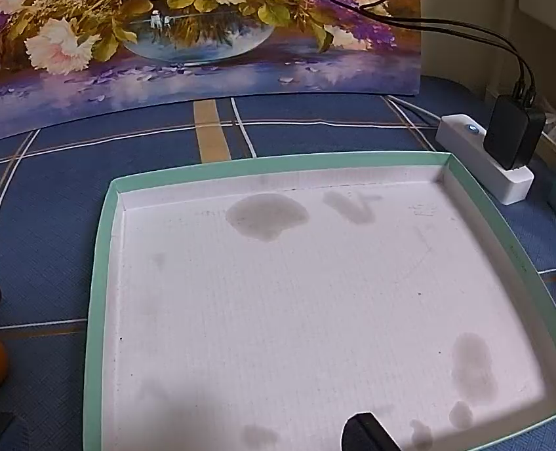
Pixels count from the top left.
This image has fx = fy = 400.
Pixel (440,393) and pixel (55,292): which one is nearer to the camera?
That's pixel (440,393).
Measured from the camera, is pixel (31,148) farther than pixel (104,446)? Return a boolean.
true
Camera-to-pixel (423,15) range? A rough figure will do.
52 cm, roughly.
